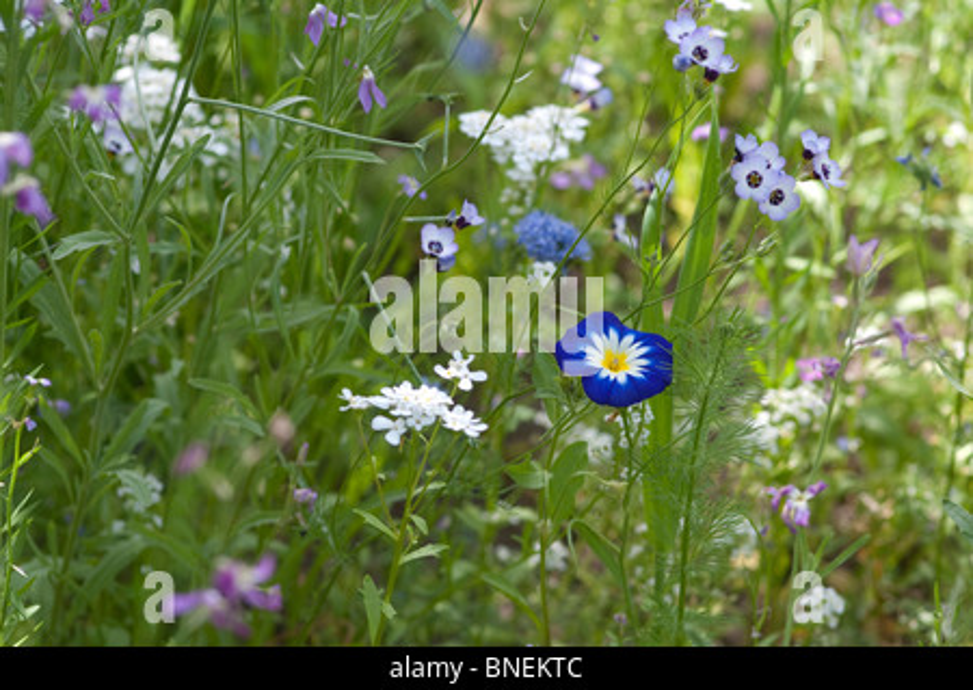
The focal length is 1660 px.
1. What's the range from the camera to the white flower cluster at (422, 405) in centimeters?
57.8 centimetres
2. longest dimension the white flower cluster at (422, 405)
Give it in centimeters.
5.1 centimetres
